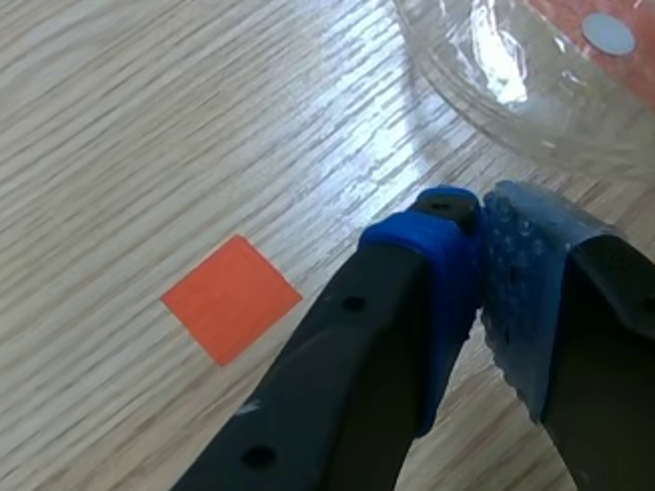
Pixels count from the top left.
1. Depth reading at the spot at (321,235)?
Around 6.2 inches
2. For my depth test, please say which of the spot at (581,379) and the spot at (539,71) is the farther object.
The spot at (539,71)
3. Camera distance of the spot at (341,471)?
Around 2.8 inches
